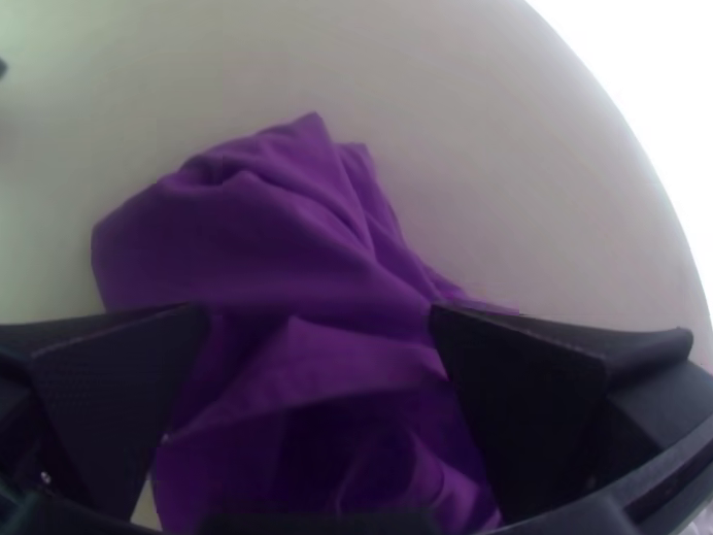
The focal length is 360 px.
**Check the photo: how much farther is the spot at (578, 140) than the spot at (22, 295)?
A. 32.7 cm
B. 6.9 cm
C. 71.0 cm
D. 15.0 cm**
B

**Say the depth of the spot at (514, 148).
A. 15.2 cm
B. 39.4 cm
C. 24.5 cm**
C

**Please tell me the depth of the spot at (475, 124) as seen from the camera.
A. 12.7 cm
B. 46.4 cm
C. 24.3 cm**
C

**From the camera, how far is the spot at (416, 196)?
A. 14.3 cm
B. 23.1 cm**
B

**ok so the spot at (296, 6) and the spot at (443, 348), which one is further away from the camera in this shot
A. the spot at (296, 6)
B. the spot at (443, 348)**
A

